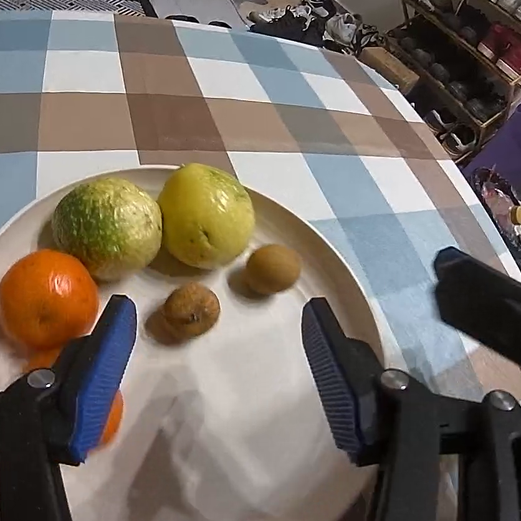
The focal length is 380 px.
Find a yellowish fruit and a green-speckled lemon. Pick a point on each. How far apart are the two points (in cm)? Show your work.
Yellowish fruit: at (272, 265), depth ≈ 20.6 cm
Green-speckled lemon: at (106, 223), depth ≈ 16.7 cm
Offset in the image plane ≈ 8.3 cm
Depth offset = 20.6 − 16.7 = 3.9 cm
Distance = √(offset in the image plane² + depth offset²) = √(8.3² + 3.9²) = 9.2 cm
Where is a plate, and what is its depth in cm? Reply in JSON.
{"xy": [224, 470], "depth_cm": 15.3}
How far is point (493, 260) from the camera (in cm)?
33.6
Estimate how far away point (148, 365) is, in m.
0.177
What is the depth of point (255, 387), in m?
0.185
